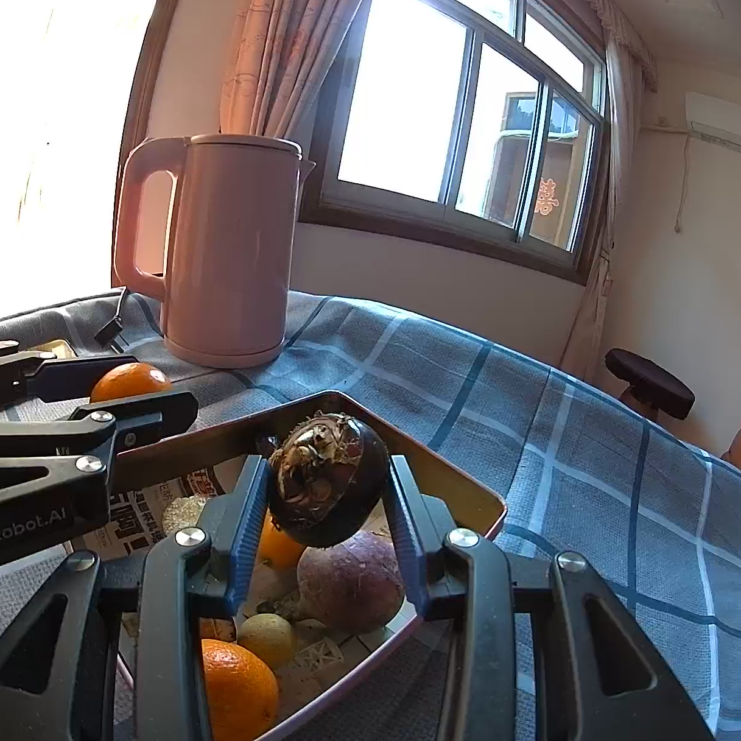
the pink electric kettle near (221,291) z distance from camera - 13.7 inches.
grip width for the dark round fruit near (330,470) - 1.3 inches.
